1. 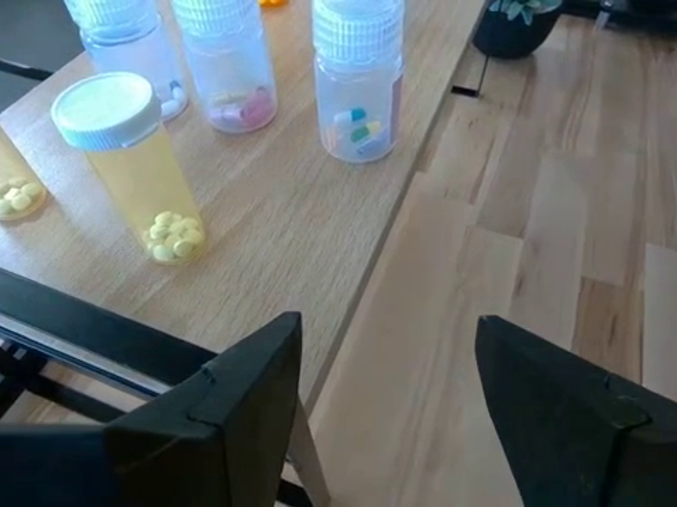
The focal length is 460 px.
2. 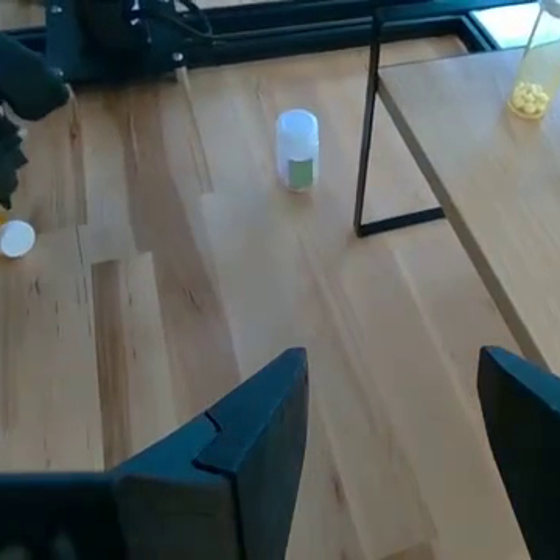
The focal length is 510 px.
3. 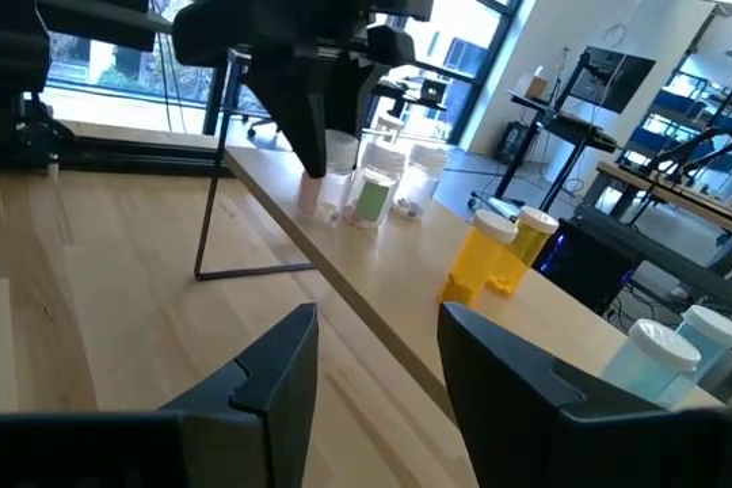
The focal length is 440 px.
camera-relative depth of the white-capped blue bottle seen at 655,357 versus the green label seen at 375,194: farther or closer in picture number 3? Closer.
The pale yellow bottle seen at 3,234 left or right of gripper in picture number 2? Left.
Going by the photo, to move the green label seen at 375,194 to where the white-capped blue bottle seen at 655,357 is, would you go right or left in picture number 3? Right.
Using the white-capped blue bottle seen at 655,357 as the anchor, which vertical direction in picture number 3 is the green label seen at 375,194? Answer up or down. Up.
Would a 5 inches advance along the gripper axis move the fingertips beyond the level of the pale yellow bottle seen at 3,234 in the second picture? No.
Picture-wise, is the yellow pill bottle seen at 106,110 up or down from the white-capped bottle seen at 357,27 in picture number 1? Down.
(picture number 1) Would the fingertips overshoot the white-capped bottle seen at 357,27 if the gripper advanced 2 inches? No.
